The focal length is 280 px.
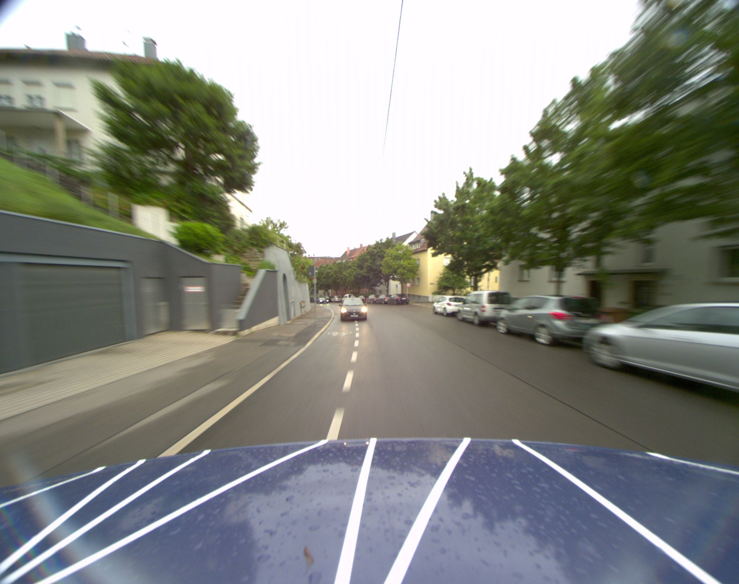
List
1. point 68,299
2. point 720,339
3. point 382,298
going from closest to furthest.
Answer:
point 720,339 → point 68,299 → point 382,298

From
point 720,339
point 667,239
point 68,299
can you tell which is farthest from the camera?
point 667,239

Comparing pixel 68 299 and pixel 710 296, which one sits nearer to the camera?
pixel 68 299

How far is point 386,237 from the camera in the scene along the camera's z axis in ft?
154

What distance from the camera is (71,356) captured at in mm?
6875

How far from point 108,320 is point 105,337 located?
0.48m

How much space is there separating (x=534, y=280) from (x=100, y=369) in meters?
22.5

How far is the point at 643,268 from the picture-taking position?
11.6m

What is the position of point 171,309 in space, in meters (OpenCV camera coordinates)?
(-7.03, 0.64, 9.97)

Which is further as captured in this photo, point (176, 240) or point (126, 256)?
point (176, 240)

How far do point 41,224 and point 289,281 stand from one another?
454 inches

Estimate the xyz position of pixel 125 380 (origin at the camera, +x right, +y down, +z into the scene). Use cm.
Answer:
(-484, 175, 552)

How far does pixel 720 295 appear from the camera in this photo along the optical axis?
9037 millimetres

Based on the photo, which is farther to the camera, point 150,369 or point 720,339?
point 150,369

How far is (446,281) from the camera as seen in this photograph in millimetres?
35850

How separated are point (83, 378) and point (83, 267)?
126 inches

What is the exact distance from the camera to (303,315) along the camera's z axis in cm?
2159

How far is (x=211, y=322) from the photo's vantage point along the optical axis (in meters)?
10.0

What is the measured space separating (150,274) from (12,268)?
11.5 ft

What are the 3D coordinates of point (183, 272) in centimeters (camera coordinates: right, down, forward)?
(-657, -66, 990)

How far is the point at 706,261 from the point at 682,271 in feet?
2.65

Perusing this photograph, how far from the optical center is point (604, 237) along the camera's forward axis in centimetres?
1120

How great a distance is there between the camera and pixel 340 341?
1023 cm
